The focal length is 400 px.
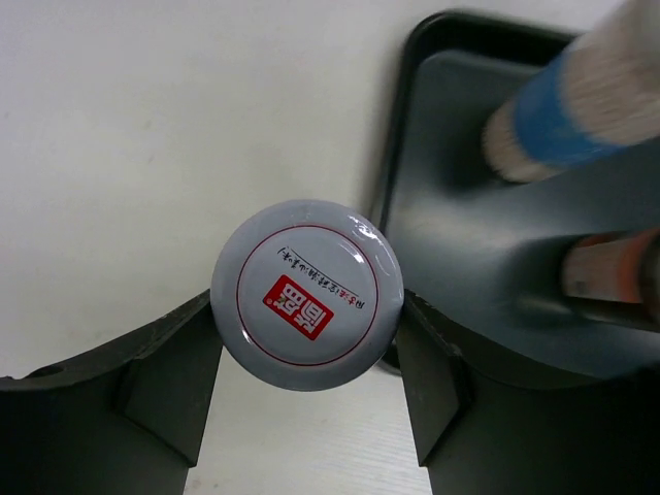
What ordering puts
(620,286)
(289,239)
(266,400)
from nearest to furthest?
(289,239), (620,286), (266,400)

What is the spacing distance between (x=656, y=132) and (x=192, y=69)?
0.269 m

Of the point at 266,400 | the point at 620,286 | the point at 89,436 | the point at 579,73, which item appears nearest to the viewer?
the point at 89,436

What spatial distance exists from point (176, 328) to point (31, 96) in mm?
270

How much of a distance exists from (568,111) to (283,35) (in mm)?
192

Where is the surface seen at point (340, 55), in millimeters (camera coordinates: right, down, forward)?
(13, -139, 281)

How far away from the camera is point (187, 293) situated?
0.897 ft

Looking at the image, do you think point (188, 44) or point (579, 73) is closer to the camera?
point (579, 73)

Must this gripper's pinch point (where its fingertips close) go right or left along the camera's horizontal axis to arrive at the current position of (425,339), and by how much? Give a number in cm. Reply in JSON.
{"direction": "right", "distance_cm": 3.1}

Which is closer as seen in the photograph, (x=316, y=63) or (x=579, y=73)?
(x=579, y=73)

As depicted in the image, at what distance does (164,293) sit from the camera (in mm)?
273

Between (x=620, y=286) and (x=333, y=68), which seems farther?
(x=333, y=68)

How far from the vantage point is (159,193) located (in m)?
0.275

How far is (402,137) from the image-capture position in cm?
27.9

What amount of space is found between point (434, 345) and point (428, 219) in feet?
0.649

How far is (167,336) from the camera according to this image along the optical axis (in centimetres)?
9.8

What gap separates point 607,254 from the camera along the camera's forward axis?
0.230 meters

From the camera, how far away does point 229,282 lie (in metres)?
0.125

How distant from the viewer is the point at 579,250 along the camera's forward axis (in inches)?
10.23

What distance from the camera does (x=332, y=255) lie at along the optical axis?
0.408 ft

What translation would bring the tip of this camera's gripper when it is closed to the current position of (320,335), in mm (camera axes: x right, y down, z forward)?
(4, 9, -24)

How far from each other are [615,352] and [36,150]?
426mm

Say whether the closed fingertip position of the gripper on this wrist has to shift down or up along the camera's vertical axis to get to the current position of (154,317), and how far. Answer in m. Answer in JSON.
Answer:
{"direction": "down", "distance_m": 0.027}

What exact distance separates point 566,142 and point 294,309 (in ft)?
0.550

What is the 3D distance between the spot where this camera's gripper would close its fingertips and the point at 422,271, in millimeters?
148

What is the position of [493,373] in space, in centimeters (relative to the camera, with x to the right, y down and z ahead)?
(3.0, 2.1, 7.0)

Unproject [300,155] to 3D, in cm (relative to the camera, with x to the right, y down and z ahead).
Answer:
(-1.5, -6.8, 27.8)
